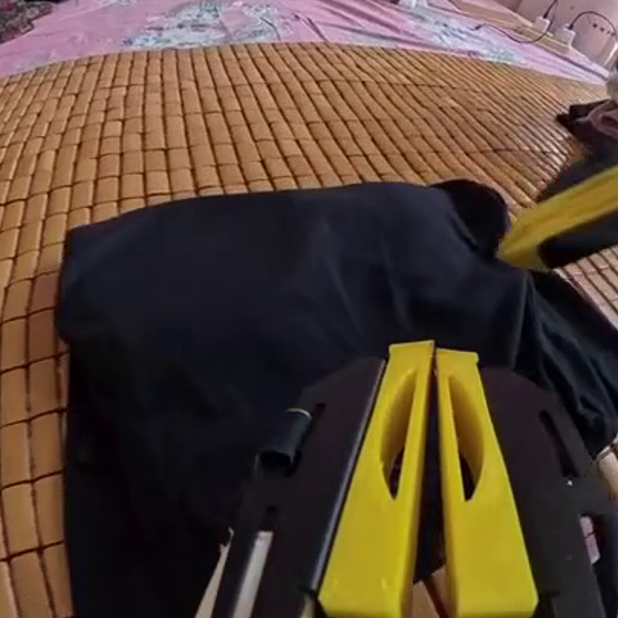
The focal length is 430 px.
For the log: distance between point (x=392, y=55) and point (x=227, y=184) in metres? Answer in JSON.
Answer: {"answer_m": 0.504}
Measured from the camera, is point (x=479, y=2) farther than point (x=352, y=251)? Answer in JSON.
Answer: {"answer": true}
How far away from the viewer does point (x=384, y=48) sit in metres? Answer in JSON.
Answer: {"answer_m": 0.735}
